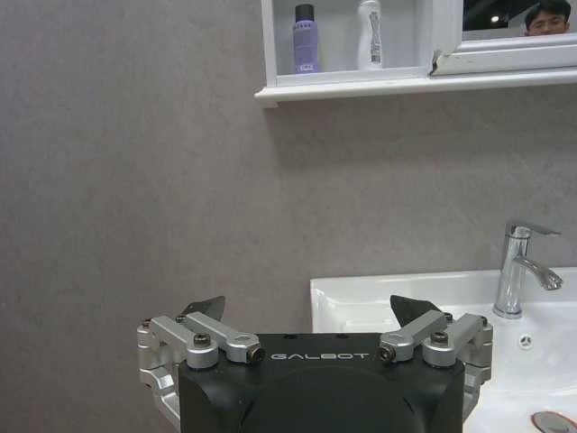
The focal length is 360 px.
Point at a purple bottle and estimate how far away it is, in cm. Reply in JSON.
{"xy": [305, 31], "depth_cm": 62.0}
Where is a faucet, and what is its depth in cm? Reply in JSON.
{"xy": [517, 263], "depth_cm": 66.3}
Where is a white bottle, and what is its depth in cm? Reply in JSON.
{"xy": [370, 59], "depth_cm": 62.3}
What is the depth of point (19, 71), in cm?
72.2
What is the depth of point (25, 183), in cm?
77.0
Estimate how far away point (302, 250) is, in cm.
77.5
